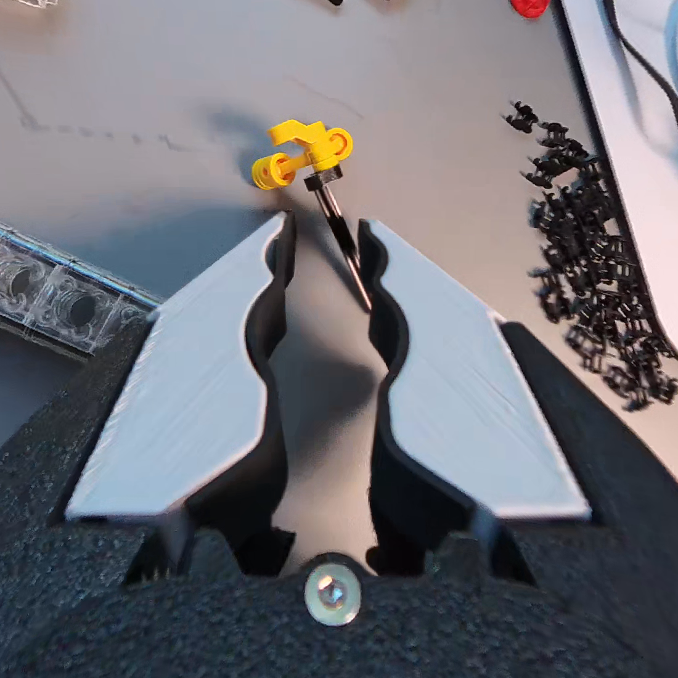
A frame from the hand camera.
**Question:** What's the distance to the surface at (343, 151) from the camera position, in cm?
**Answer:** 13.7 cm

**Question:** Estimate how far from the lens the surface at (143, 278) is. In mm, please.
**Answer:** 140 mm

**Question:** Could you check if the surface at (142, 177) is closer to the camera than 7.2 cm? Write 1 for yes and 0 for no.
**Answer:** 0

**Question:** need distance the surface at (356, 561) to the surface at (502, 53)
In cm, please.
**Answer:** 18.0 cm

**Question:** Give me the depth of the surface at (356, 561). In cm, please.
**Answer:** 15.5 cm

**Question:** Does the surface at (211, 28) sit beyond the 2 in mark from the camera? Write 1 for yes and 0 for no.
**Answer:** 1

